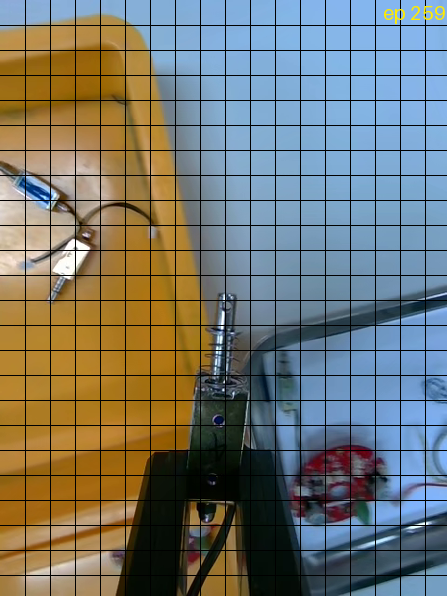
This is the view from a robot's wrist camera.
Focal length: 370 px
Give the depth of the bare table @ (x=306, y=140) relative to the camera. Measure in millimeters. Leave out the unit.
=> 290
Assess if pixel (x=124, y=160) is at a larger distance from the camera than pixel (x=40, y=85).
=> Yes.
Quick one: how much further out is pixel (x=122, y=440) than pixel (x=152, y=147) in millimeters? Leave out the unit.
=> 94
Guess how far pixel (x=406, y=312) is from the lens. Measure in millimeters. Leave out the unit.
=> 318
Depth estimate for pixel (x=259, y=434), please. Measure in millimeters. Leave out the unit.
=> 299
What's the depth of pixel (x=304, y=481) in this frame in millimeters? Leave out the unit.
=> 323
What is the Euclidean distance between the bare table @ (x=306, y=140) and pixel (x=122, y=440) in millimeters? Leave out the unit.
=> 289
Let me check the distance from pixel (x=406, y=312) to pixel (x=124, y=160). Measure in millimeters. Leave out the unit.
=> 266
